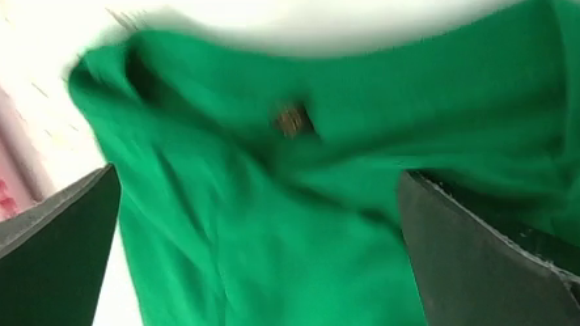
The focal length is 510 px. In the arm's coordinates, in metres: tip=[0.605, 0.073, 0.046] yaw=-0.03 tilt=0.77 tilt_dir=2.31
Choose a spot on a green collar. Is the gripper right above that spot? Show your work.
Green collar: at (344, 253)
Going straight down, the gripper lands at: (289, 159)
Gap right in the image ≈ 0.021 m
Gap up in the image ≈ -0.027 m
Image right, in the arm's axes = (cos(yaw), sin(yaw)) = (cos(-0.03), sin(-0.03)) = (1.000, -0.030)
Image up, in the arm's axes = (-sin(yaw), cos(yaw)) = (0.030, 1.000)
Move = gap right × image right + gap up × image up = 0.021 × (1.000, -0.030) + (-0.027) × (0.030, 1.000) = (0.020, -0.028) m
New position = tip + move = (0.605, 0.073) + (0.020, -0.028) = (0.625, 0.045) m
Distance to move = √(0.020² + (-0.028)²) = 0.034 m
Lined up (within 0.02 m)? 0.034 ≥ 0.02, so no
